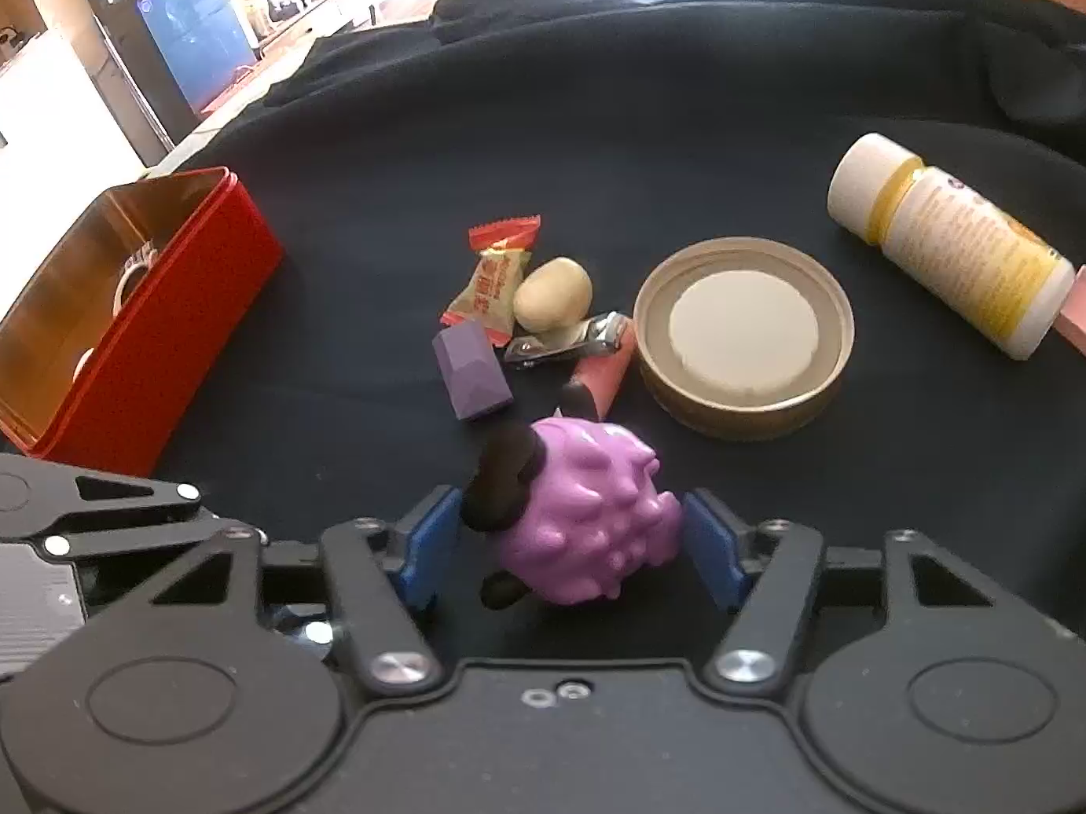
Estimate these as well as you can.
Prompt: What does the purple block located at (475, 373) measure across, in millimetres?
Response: 22 millimetres

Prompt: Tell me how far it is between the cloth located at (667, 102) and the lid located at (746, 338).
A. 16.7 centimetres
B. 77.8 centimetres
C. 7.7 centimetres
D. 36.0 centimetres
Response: A.

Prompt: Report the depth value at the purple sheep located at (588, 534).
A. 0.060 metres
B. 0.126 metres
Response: B.

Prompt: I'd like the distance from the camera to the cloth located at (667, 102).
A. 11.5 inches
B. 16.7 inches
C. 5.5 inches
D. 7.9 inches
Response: A.

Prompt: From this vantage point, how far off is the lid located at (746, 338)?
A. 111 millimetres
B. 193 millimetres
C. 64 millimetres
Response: B.

